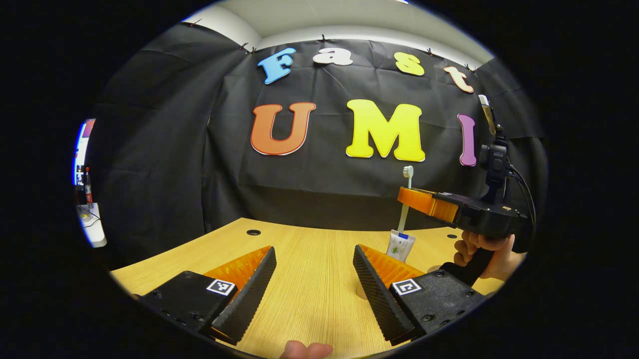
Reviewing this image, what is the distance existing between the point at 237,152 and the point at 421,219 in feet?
2.772

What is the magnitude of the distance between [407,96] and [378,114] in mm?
208

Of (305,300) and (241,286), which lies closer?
(241,286)

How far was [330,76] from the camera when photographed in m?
0.601

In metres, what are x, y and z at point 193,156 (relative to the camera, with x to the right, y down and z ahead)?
(-0.524, -0.127, 0.516)

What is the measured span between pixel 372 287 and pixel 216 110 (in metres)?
0.855

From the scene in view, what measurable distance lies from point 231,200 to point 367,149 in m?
0.614

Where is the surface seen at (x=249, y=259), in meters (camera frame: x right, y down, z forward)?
(-0.057, 0.072, 0.110)

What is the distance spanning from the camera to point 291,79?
62.6 cm

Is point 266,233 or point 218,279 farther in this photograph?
point 266,233

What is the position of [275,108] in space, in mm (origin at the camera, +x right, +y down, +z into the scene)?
(-190, -377, 623)

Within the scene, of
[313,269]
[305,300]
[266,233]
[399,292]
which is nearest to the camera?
[399,292]

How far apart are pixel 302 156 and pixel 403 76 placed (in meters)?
0.699

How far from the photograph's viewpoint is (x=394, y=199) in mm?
567

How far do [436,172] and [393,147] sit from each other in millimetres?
231

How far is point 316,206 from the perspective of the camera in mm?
594

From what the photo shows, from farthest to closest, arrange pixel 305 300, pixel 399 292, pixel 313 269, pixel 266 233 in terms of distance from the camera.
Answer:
pixel 266 233
pixel 313 269
pixel 305 300
pixel 399 292

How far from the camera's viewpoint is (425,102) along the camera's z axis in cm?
52.8

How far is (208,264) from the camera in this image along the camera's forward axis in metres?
0.235

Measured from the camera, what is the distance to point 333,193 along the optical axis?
0.585 m

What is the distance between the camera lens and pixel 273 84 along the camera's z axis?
63.6 cm

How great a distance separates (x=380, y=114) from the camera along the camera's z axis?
568 millimetres
